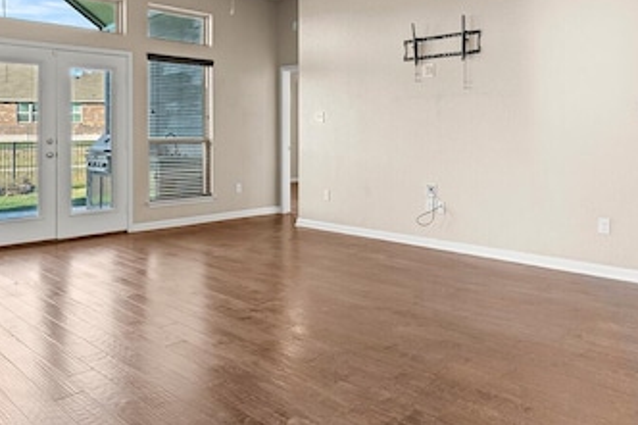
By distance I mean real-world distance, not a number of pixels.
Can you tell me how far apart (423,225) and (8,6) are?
4.88 metres

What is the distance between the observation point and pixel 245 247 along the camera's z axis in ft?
19.2

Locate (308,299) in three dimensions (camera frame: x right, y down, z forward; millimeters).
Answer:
(-69, 586, 4015)

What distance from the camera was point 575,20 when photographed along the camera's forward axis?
4389 mm

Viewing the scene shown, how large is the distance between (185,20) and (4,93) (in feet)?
7.84

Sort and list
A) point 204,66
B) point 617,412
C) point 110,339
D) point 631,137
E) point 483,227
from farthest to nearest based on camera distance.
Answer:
point 204,66
point 483,227
point 631,137
point 110,339
point 617,412

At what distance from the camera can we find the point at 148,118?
6700mm

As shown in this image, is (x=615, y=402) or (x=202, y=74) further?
(x=202, y=74)

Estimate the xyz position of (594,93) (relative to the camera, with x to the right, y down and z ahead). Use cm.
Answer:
(230, -100, 439)

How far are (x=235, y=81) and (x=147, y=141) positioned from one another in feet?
5.12

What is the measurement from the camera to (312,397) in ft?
8.42

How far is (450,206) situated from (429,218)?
0.30 m

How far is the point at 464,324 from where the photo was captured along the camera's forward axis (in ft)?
11.4

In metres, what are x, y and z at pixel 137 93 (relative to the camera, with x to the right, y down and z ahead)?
(-2.18, -1.46, 6.51)

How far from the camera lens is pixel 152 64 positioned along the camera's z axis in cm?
664

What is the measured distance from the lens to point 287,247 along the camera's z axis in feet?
19.2

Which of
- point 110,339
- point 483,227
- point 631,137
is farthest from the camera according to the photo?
point 483,227

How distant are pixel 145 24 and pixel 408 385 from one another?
5.50 meters

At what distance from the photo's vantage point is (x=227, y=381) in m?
2.72

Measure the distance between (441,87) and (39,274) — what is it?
4059 millimetres

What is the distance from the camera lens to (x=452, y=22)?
5.23 meters

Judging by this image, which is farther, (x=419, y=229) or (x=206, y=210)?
(x=206, y=210)

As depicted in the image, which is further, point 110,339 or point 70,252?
point 70,252
